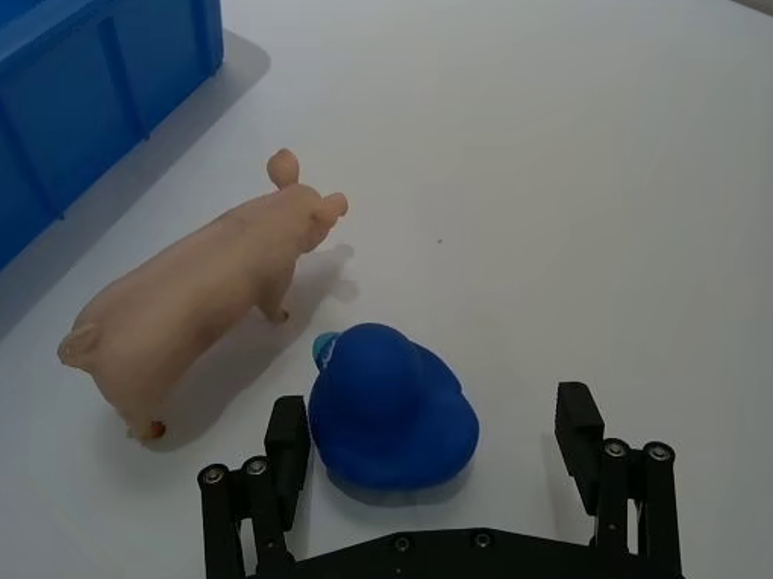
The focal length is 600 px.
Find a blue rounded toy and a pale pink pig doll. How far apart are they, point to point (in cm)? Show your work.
Blue rounded toy: pixel (387, 408), depth ≈ 15.7 cm
Pale pink pig doll: pixel (205, 311), depth ≈ 15.9 cm
Gap in the image plane ≈ 5.5 cm
Depth gap = 15.9 − 15.7 = 0.2 cm
Straight-line distance = √(gap in the image plane² + depth gap²) = √(5.5² + 0.2²) = 5.5 cm
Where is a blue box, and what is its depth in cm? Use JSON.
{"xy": [70, 91], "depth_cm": 19.2}
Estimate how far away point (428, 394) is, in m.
0.170
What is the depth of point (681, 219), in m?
0.277
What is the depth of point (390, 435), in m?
0.162
